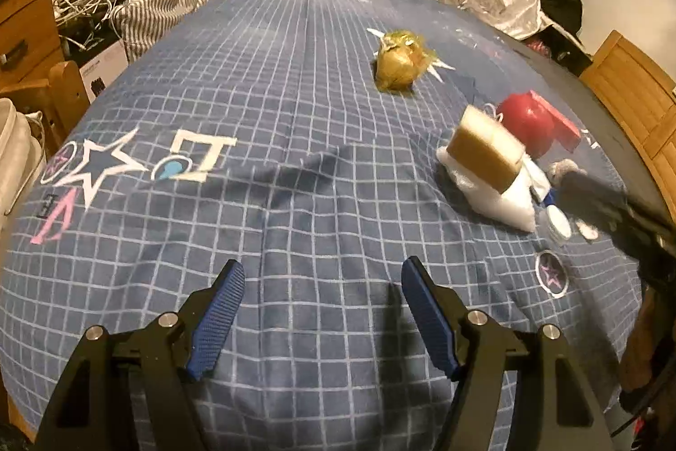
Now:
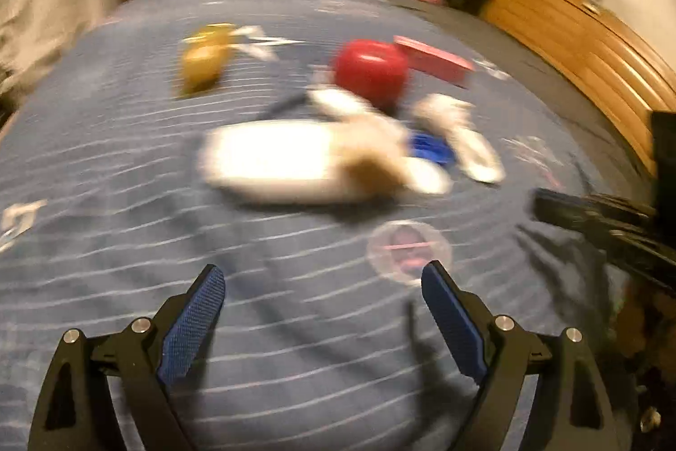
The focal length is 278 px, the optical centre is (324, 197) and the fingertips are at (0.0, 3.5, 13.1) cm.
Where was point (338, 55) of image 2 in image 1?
[506, 100]
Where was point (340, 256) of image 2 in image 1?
[521, 265]
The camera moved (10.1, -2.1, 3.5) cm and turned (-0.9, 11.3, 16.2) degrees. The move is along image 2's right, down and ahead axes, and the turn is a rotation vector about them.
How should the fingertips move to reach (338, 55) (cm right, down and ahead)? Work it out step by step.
Same point in image 1: (506, 100)
Lens distortion: too large to triangulate
Estimated depth ≈ 23.0 cm
Right of the camera ≈ 1.2 cm
Down from the camera ≈ -13.1 cm
Offset = (right, down, depth) − fingertips = (1.2, -13.1, 23.0) − (0.0, 3.5, 13.1) = (1.2, -16.6, 9.9) cm
Between the fingers? no
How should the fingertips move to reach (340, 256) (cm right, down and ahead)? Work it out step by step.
Same point in image 1: (521, 265)
Lens distortion: too large to triangulate
Estimated depth ≈ 13.8 cm
Right of the camera = (x − centre x) × depth / focal length = (340 − 324) × 13.8 / 278 = 0.8 cm
Down from the camera = (y − centre y) × depth / focal length = (256 − 197) × 13.8 / 278 = 2.9 cm
Offset = (right, down, depth) − fingertips = (0.8, 2.9, 13.8) − (0.0, 3.5, 13.1) = (0.8, -0.6, 0.7) cm
Between the fingers? maybe
